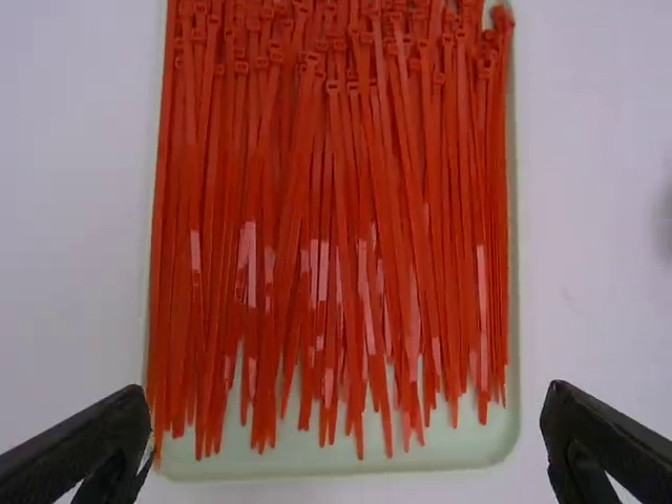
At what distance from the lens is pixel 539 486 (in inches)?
12.11

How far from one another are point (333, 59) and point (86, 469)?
0.958 feet

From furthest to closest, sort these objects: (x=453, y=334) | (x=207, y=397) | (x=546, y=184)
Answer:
(x=546, y=184), (x=453, y=334), (x=207, y=397)

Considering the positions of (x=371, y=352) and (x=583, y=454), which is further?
(x=371, y=352)

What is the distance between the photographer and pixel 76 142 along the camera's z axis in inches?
10.75

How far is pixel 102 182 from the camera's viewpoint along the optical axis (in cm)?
27.4

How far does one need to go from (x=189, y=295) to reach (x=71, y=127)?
13.9cm

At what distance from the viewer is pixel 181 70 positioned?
0.278 meters

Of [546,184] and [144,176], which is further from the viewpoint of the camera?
[546,184]

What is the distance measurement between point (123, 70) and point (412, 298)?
0.258 metres

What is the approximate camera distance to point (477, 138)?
31.2 cm

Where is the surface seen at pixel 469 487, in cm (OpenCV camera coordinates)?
(9.2, 17.0, 29.9)

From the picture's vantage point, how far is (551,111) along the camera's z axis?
0.337 metres

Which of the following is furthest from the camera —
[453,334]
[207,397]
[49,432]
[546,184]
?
[546,184]

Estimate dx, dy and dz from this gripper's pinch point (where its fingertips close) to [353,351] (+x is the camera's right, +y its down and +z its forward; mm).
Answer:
(5, 32, 190)

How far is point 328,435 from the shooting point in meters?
0.284

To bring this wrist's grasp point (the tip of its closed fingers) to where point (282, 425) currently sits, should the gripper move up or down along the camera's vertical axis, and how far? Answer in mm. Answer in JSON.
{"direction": "down", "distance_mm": 82}

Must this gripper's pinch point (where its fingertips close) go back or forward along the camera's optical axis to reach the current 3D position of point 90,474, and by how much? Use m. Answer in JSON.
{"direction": "back", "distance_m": 0.019}

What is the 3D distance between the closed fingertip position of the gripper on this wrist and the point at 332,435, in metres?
0.208

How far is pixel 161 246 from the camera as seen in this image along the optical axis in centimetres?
26.9

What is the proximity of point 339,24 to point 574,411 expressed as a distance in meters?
0.302

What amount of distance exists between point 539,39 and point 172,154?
0.309 metres

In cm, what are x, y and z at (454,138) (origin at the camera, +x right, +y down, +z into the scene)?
(8.2, -8.9, 30.9)

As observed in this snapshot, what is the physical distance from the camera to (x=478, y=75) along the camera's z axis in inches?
12.39

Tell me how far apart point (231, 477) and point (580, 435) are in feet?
0.831

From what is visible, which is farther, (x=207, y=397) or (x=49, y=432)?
(x=207, y=397)

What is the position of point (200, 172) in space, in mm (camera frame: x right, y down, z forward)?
(-98, -56, 276)
